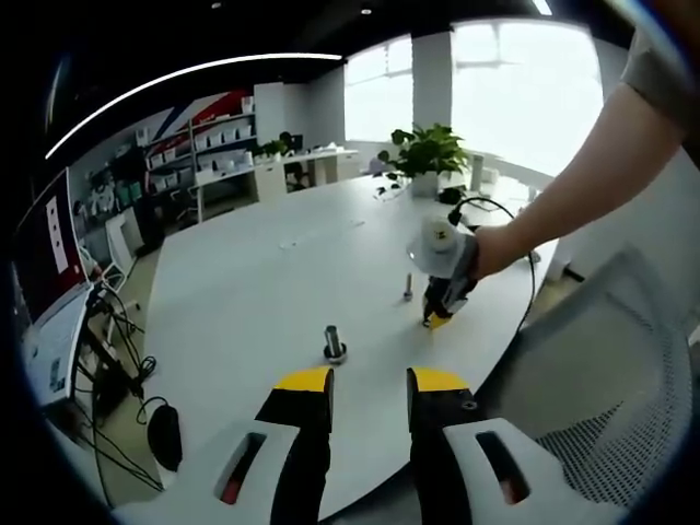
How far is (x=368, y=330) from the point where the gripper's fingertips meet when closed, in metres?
0.263

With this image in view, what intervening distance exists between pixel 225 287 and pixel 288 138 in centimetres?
385.9

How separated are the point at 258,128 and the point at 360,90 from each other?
8.842ft

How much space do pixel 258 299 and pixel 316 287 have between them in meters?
0.130

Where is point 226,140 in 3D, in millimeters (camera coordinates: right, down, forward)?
(-3199, -2896, 4039)

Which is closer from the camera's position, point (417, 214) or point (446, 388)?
point (446, 388)

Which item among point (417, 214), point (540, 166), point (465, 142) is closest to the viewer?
point (417, 214)

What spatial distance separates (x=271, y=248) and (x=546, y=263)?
32.38 inches

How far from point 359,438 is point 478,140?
2752 mm

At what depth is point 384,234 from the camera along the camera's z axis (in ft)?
2.267

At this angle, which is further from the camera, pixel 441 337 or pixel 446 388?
pixel 441 337

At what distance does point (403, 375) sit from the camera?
305 mm

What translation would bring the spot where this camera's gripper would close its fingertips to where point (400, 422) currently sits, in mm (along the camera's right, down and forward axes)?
(46, 146, 119)

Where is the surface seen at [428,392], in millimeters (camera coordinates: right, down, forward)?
(25, 51, 83)

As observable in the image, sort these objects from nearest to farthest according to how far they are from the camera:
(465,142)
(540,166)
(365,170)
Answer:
1. (540,166)
2. (465,142)
3. (365,170)

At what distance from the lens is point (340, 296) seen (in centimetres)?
45.8

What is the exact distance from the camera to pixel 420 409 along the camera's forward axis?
72 mm

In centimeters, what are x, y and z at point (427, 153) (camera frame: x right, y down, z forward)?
(26.7, -49.8, 91.4)

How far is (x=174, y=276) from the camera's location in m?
0.534

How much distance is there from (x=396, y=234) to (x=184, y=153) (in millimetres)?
5709

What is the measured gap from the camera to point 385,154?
1.004 m

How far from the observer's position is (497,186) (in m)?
1.353

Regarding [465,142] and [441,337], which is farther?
[465,142]

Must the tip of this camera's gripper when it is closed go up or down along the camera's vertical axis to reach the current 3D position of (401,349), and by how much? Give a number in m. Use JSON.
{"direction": "down", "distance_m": 0.079}

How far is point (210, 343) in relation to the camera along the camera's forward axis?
0.344 metres

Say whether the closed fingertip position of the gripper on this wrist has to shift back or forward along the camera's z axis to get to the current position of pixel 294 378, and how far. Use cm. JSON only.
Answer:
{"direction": "back", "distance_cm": 3.3}

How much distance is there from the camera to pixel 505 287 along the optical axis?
463mm
